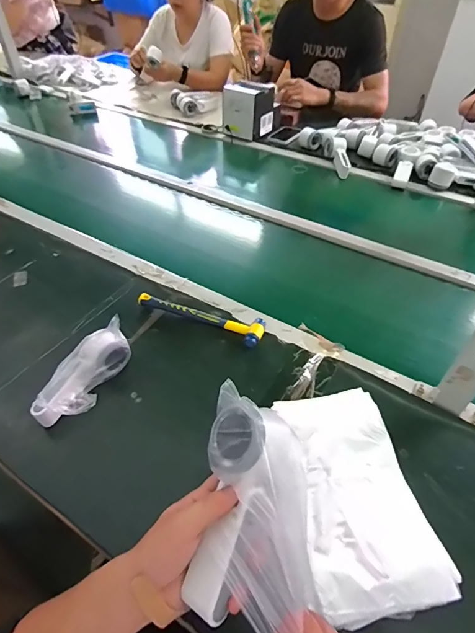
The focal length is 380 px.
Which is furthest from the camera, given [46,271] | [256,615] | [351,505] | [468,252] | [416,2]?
[416,2]

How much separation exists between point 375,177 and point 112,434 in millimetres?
984

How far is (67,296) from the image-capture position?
0.754 m

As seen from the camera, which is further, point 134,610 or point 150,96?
point 150,96

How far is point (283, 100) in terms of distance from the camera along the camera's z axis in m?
1.367

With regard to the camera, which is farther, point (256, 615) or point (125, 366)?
point (125, 366)

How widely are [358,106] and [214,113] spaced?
21.69 inches

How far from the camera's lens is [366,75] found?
1429 millimetres

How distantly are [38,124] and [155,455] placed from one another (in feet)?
5.773

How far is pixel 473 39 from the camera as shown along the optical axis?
1709mm

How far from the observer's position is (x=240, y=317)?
696 millimetres

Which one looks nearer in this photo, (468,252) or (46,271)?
(46,271)

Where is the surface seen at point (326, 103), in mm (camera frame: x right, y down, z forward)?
(325, -776, 1377)

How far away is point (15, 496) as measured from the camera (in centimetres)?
122.4

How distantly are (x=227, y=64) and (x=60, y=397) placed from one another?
1.685 m

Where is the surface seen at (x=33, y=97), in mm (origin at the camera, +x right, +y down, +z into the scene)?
(-856, -919, 1586)

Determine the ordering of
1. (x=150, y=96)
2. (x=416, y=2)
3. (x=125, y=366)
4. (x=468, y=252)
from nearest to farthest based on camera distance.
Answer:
(x=125, y=366), (x=468, y=252), (x=150, y=96), (x=416, y=2)

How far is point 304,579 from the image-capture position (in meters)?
0.376

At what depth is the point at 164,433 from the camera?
56.2 cm

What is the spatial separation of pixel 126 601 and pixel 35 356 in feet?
1.502

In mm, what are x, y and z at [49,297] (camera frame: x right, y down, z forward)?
(-375, -38, 754)

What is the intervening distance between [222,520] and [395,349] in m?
0.477

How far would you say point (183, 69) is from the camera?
1603 mm
